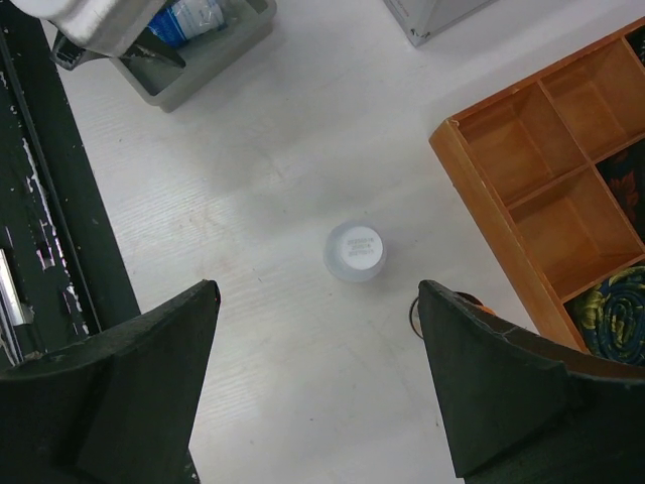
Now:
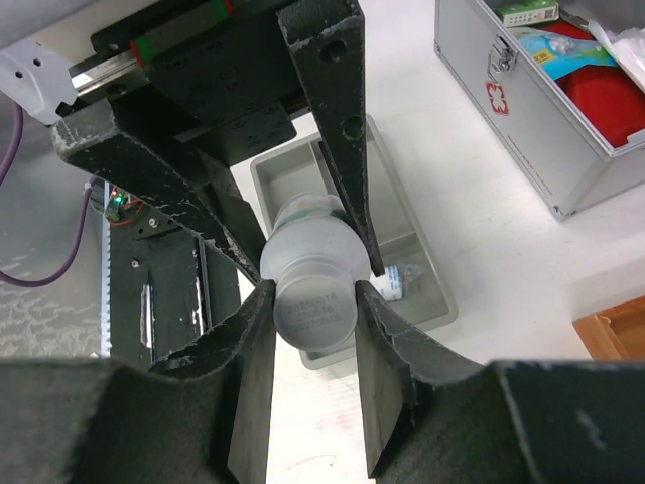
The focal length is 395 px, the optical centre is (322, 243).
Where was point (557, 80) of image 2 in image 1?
out of view
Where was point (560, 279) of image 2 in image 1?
[418, 102]
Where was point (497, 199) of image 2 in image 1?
[358, 27]
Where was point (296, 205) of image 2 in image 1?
out of view
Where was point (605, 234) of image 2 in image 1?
[454, 57]
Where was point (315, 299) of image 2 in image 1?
out of view
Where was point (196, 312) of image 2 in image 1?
[31, 178]
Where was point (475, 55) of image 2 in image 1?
out of view
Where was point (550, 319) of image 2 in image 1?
[410, 139]
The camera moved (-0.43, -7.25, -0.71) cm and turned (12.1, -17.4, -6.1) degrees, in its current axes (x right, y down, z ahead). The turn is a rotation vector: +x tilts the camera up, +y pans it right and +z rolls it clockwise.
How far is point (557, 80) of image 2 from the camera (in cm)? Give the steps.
Match in image 1: out of view, so can't triangulate
Depth by eye ≈ 32.7 cm
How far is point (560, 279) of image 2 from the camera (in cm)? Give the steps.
Match in image 1: (418, 102)
Lens distortion: small
Without the rotation = (418, 102) rotated by (-12.1, 17.4, 6.1) degrees = (563, 197)
Shift in y = 197 − 279 = -82 px
Pixels from centre = 197 − 243 = -46 px
Depth = (focal length × move down − pixels from centre × move ahead) ÷ shift = (395 × (-7.25) − (-46) × (-0.71)) ÷ (-82) = (-2863.75 − 32.66) ÷ (-82) = -2896.41 ÷ (-82) = 35.3 cm
